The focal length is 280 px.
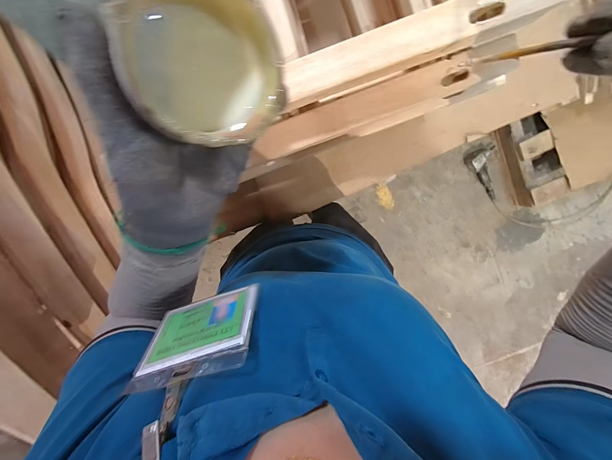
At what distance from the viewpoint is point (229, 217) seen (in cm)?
61.0

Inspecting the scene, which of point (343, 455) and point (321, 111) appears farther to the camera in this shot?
point (321, 111)

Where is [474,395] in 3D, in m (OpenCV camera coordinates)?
(0.128, 0.126, 0.210)

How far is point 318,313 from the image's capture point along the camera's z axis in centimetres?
24.4

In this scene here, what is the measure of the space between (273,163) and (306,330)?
8.10 inches

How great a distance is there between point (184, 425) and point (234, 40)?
0.753 ft

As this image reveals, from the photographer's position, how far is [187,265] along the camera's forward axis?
0.818 ft

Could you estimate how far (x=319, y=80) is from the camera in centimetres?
23.3

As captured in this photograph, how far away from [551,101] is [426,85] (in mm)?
536

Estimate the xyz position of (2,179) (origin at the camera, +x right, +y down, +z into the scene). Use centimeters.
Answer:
(-44.4, -7.4, 40.5)

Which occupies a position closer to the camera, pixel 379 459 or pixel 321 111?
pixel 379 459

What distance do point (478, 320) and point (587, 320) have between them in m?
1.382

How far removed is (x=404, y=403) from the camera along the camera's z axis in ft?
0.632

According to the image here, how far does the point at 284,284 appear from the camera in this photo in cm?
26.2

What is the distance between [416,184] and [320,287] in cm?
121.6

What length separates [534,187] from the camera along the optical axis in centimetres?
124.6

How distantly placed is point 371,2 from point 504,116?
0.411m

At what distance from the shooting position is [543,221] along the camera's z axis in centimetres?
135.9

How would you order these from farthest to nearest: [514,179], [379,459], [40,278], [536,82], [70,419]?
[514,179] > [536,82] > [40,278] > [70,419] > [379,459]

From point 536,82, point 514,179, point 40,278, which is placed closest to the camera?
point 40,278

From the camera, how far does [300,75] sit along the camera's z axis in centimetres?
23.1

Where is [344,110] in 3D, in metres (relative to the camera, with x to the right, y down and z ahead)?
(0.039, -0.120, 0.278)
